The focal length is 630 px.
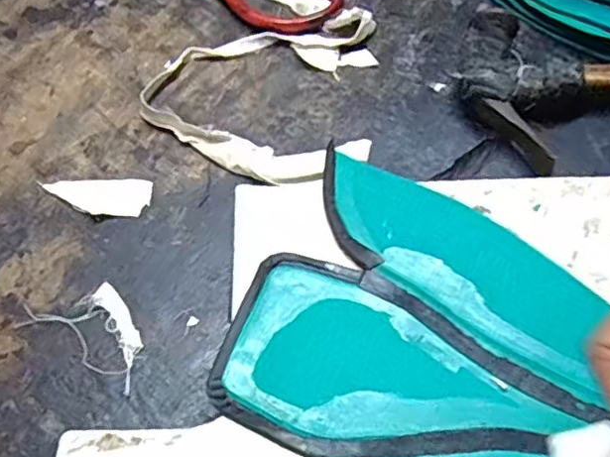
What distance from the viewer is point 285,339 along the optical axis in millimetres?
310

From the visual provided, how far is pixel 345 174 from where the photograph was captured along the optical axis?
35.2 centimetres

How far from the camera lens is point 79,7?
471 millimetres

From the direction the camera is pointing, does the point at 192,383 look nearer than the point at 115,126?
Yes

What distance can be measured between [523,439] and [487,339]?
4.6 centimetres

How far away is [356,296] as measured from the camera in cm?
32.0

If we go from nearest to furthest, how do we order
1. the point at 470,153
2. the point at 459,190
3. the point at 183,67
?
the point at 459,190
the point at 470,153
the point at 183,67

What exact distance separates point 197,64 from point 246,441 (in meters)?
0.26

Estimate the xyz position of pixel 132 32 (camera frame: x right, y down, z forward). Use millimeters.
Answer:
(-127, -144, 457)

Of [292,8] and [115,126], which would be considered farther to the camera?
[292,8]

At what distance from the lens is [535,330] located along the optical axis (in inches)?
11.78

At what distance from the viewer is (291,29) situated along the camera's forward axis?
0.44 m

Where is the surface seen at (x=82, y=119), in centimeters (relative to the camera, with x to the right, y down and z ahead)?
(-14.9, -7.3, 41.6)

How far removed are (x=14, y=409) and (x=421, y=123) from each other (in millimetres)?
289

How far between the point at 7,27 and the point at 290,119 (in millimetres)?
232

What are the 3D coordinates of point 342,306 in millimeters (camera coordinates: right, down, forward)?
(19, 39, 317)

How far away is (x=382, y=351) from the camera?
30.6 centimetres

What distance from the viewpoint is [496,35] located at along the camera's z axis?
400mm

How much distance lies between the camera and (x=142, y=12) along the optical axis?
0.47m

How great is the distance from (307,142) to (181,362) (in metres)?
0.16

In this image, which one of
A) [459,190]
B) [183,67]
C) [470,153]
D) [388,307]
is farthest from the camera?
[183,67]

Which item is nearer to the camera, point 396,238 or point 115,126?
point 396,238

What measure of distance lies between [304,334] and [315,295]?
0.070 feet
